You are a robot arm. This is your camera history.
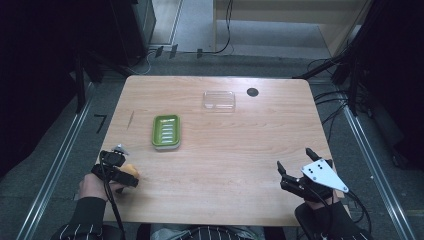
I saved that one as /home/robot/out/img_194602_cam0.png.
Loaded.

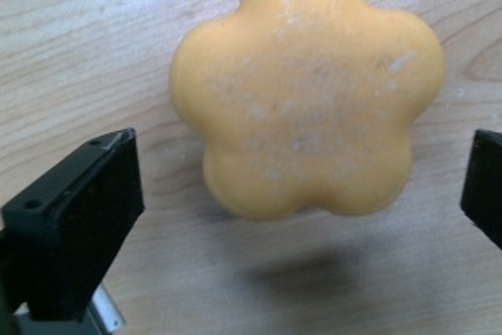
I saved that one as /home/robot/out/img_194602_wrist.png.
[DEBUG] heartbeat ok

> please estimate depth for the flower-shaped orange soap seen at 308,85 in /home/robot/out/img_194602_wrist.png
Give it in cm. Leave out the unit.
7.5
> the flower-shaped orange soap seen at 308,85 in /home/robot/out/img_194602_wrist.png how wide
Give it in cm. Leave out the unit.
5.8
